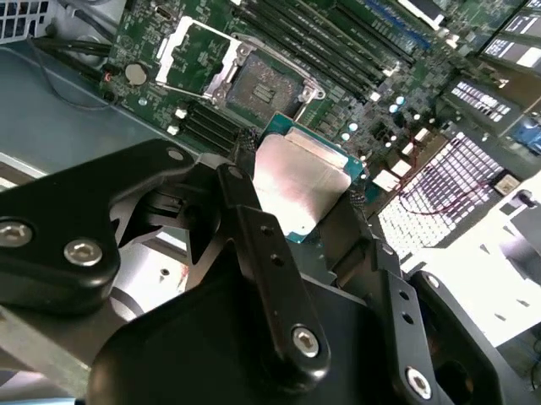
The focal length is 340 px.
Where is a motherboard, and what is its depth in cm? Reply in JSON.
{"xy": [357, 71], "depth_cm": 30.8}
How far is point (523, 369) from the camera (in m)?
1.931
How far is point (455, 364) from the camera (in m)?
0.090
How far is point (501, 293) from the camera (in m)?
0.480
